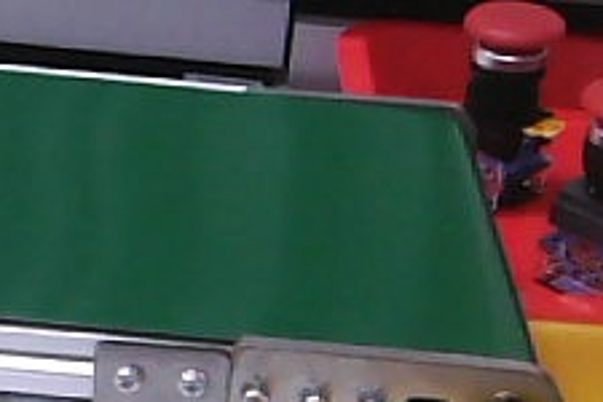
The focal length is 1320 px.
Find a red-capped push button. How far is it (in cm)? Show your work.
Position in the image: (505, 25)
Edges: (467, 26), (564, 26)
Apparent size = 564 - 467 = 97 px
Physical size ~ 3.6 cm
Distance from the camera = focal length * physical size / apparent size = 1320 * 3.6 / 97 = 49.0 cm
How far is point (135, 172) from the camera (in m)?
0.389
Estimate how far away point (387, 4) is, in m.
0.618
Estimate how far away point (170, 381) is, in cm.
32.0
